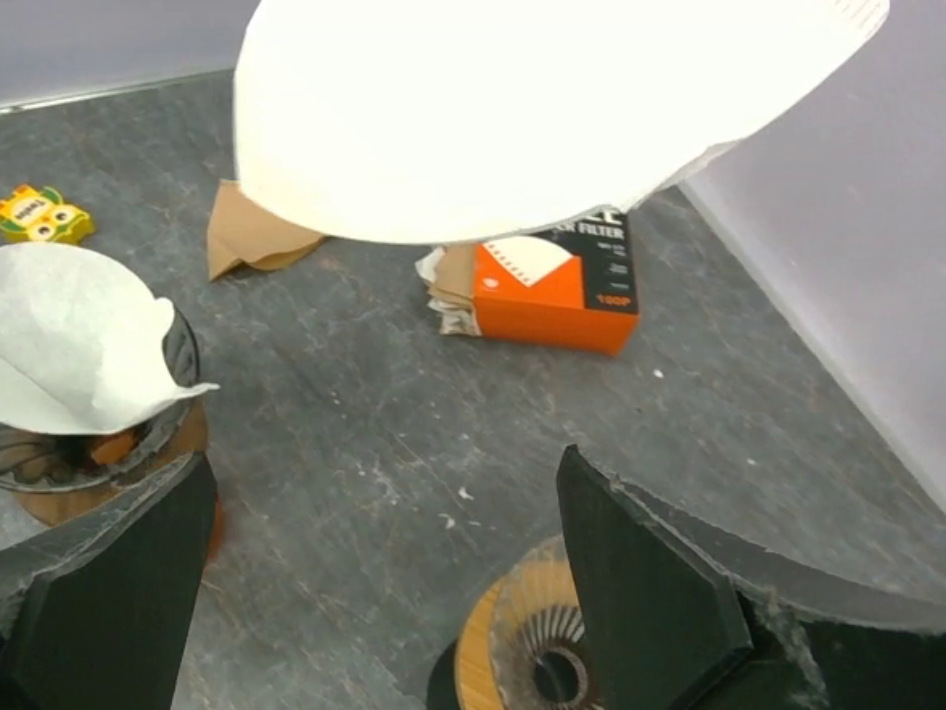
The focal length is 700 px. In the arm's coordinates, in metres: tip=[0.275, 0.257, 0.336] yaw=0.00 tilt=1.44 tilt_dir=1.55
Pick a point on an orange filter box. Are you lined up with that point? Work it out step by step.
Orange filter box: at (554, 280)
Spot straight below the gripper: (327, 690)
Offset right in the picture ≈ 0.161 m
Offset up in the picture ≈ 0.289 m
Picture right, in the arm's axes = (cos(yaw), sin(yaw)) = (cos(0.00), sin(0.00)) = (1.000, 0.000)
Picture up, in the arm's axes = (-sin(yaw), cos(yaw)) = (0.000, 1.000)
Move = offset right · picture right + offset up · picture up = 0.161 · (1.000, 0.000) + 0.289 · (0.000, 1.000) = (0.161, 0.289) m
New position = tip + move = (0.275, 0.257) + (0.161, 0.289) = (0.436, 0.546) m
Distance to move = √(0.161² + 0.289²) = 0.331 m
Lined up (within 0.02 m)? 0.331 ≥ 0.02, so no
